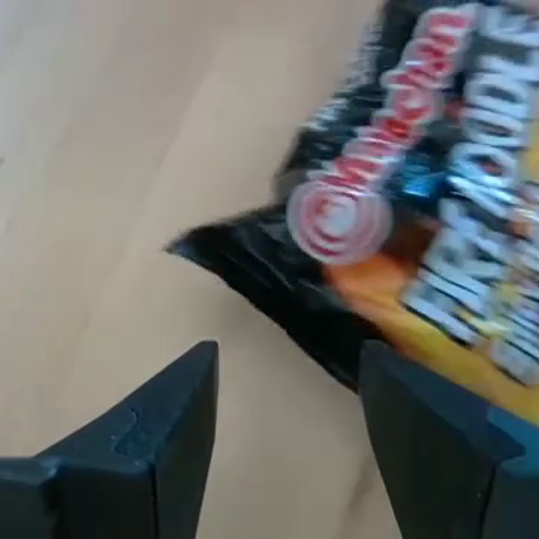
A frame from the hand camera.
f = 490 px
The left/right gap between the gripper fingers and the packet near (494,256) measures 5.6 cm right.
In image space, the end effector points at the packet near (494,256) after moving up.
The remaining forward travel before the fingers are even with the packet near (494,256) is 2.3 cm.
